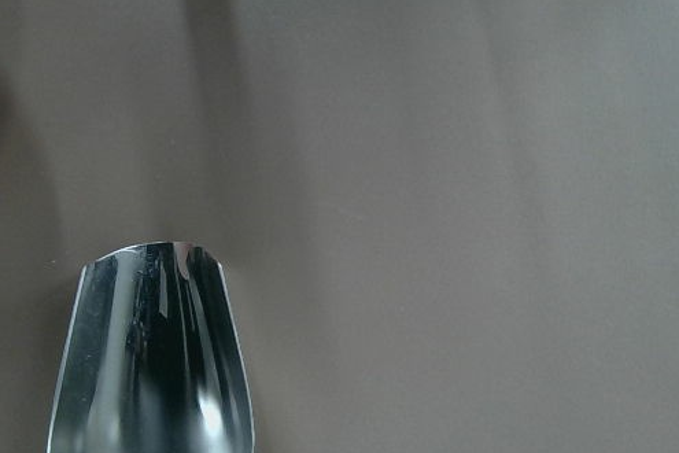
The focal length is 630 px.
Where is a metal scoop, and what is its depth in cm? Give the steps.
Pixel: (150, 409)
Edges: (51, 420), (253, 420)
Apparent size = 253 - 51 = 202 px
Actual size ≈ 9.6 cm
Depth = focal length * actual size / apparent size = 630 * 9.6 / 202 = 29.9 cm
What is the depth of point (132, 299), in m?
0.32
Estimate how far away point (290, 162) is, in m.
0.33
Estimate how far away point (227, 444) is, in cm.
30.7
